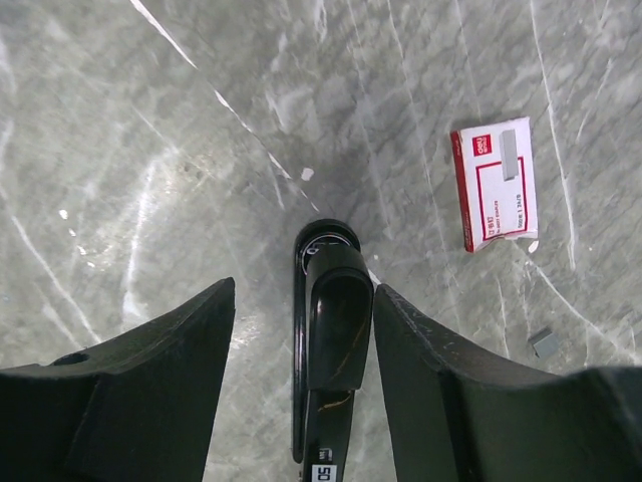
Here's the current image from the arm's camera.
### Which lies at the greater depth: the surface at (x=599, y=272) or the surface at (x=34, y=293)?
the surface at (x=599, y=272)

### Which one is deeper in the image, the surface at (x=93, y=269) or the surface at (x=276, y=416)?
the surface at (x=276, y=416)

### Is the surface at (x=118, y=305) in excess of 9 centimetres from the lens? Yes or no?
yes

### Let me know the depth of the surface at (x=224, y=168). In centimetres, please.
20.5 centimetres

